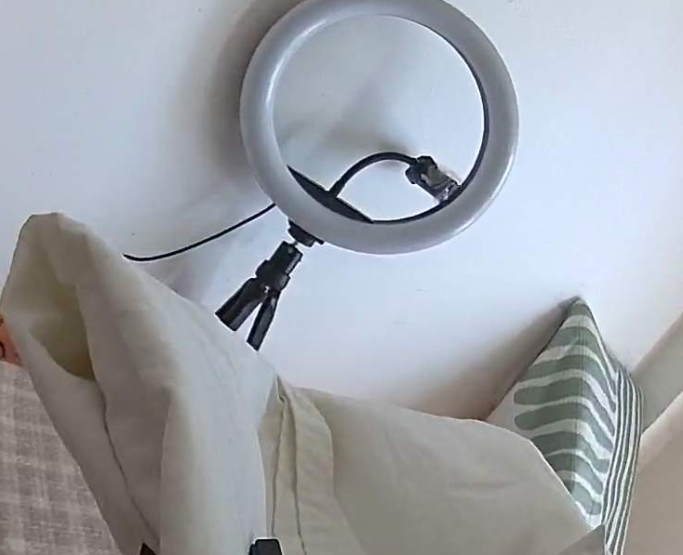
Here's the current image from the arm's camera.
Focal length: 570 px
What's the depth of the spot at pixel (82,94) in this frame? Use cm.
approx. 40.9 centimeters
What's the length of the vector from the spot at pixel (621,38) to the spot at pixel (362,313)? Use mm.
approx. 508 millimeters
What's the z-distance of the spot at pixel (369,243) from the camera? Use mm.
approx. 518 millimeters
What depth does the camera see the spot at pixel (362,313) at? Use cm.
approx. 69.4 centimeters
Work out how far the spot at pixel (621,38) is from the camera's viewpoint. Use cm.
approx. 63.3 centimeters
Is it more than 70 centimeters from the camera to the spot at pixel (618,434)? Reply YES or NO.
YES
